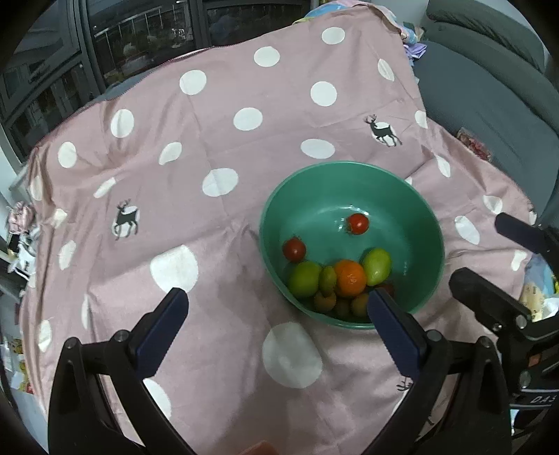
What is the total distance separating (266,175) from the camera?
36.6 centimetres

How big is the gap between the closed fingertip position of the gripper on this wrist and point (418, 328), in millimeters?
85

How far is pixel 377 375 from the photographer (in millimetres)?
175

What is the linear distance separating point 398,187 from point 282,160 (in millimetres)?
219

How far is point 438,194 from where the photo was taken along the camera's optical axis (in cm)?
34.6

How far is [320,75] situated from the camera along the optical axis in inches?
17.22

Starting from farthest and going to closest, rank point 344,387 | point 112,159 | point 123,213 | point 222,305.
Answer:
point 112,159
point 123,213
point 222,305
point 344,387

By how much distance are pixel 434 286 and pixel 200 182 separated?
0.385 meters

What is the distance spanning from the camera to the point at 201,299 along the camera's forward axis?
0.247 m

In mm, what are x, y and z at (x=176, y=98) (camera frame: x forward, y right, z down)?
(402, -249, -315)

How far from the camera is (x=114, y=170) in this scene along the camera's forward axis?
1.361 feet

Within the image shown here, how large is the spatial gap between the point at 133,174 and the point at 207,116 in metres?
0.225

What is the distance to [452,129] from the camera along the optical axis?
41.2 centimetres

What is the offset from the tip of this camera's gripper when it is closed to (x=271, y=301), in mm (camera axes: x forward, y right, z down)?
(86, -9, 41)

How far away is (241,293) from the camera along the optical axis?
237 millimetres

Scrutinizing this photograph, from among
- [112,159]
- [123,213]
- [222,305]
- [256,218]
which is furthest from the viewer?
[112,159]

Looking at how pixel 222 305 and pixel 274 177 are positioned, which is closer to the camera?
pixel 222 305

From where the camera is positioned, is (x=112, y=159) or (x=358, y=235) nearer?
(x=358, y=235)

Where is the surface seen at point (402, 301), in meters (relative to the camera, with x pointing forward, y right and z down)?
(0.206, 0.138, 0.082)

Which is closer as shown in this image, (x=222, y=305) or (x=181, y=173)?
(x=222, y=305)

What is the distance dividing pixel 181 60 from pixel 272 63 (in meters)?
0.236

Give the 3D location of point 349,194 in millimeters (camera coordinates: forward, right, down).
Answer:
(292, 98, -49)

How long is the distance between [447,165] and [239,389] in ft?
1.985

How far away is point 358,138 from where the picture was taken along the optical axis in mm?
436

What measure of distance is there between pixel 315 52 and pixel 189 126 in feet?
1.243

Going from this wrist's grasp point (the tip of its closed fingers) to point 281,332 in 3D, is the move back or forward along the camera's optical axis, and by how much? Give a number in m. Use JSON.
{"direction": "forward", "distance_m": 0.068}

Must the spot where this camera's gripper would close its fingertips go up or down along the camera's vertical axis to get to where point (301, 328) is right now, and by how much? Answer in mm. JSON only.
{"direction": "down", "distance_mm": 63}
